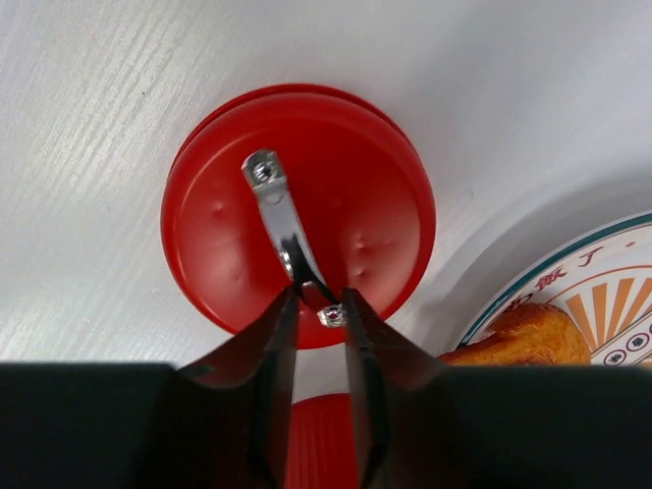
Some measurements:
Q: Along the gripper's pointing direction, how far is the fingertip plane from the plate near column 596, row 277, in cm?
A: Around 3.0 centimetres.
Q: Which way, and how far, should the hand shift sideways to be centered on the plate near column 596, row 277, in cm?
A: Right by 13.1 centimetres.
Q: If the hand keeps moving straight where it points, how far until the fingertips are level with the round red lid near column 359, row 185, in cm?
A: Around 2.1 centimetres.
